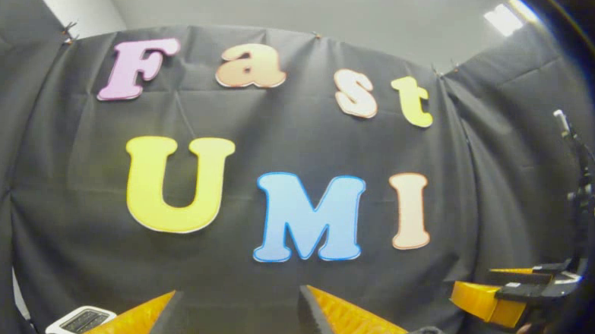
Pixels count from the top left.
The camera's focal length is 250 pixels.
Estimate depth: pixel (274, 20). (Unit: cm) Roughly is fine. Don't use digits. one hundred ninety-four centimetres
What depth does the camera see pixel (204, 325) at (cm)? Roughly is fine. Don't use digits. fifty-eight centimetres
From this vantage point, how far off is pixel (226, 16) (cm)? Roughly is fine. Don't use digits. one hundred eighty-six centimetres
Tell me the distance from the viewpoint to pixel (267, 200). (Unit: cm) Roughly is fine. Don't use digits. seventy-three centimetres
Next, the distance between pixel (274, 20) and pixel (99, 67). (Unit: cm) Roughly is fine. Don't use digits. one hundred seventy-seven centimetres
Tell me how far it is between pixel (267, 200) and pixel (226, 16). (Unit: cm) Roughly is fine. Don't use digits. two hundred seventeen centimetres
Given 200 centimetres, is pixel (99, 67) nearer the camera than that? yes
